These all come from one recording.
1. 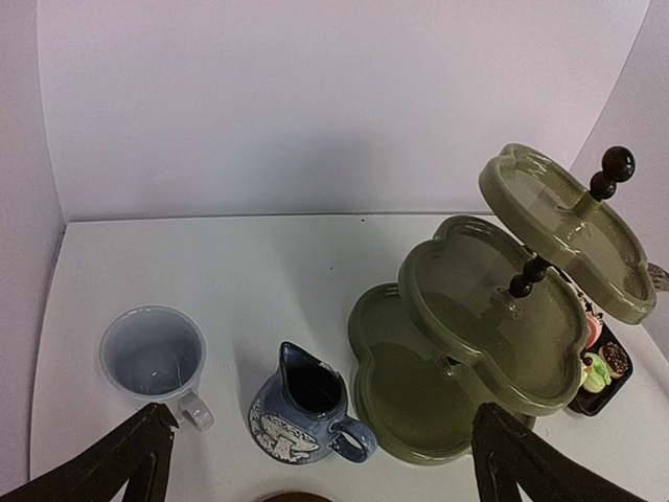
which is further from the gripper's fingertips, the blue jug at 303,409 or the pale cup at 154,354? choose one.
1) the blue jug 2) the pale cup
2
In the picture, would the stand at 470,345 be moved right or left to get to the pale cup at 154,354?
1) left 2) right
1
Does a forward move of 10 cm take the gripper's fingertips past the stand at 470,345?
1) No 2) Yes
1
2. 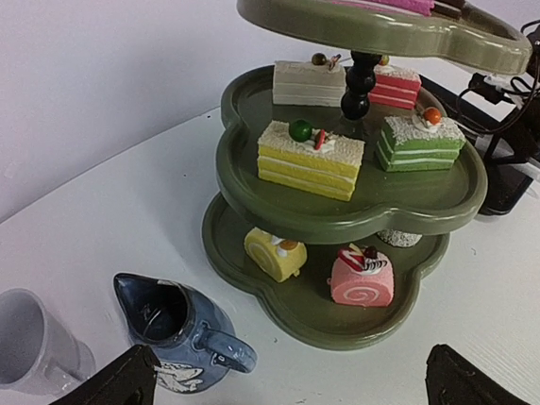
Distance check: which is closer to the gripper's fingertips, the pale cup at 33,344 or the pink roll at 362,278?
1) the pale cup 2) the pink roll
2
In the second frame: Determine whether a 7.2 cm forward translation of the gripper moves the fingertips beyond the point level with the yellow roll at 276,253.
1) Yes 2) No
2
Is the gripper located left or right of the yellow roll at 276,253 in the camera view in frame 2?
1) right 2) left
1
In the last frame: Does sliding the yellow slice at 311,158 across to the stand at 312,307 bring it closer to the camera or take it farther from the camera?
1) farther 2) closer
1
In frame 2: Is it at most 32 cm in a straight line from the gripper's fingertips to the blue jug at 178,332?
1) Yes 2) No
1
